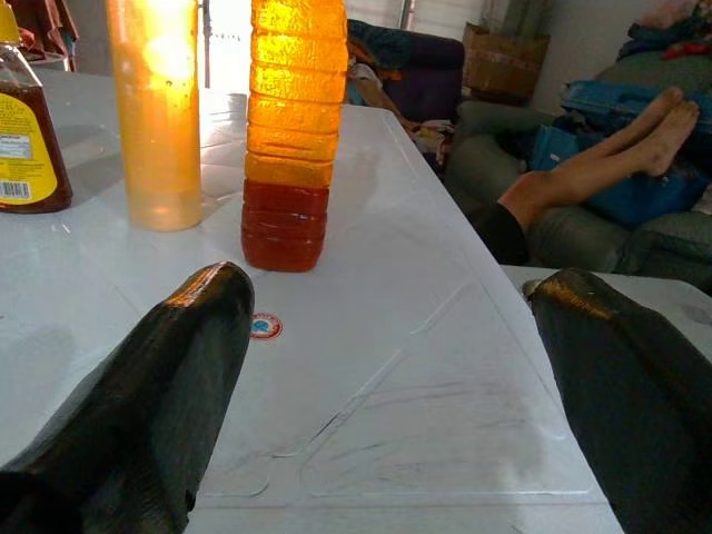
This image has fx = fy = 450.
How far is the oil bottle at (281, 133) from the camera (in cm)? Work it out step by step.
Physical size ≈ 5.2 cm
Edge pixels: (247, 132), (339, 137)
Size in the image = √((339 - 247)² + (137 - 132)²) = 92 px
Distance from the camera = focal length · physical size / size in the image = 450 · 5.2 / 92 = 25.4 cm
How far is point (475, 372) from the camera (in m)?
0.233
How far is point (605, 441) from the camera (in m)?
0.075
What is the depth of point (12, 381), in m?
0.186
